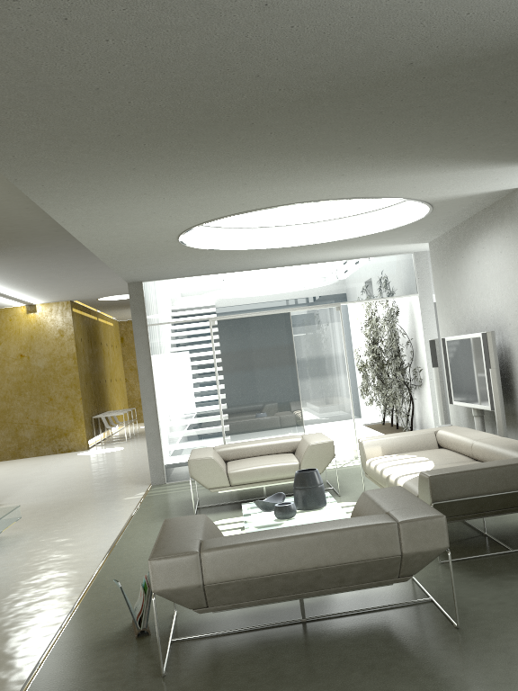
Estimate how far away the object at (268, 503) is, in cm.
664.1
